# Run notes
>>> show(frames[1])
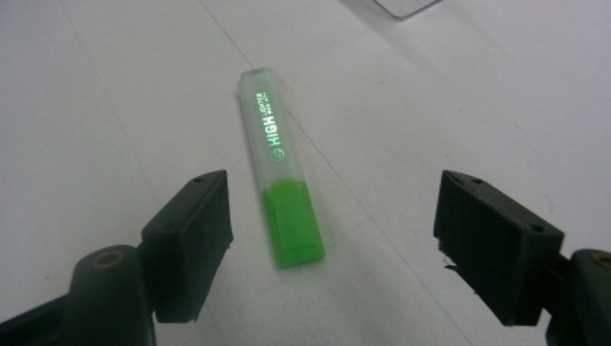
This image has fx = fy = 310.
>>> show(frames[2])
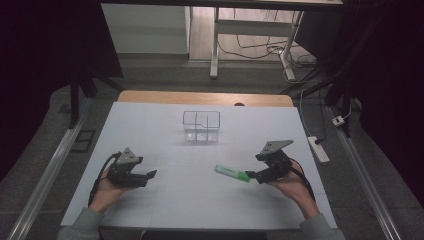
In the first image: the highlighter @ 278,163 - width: 2.4 cm
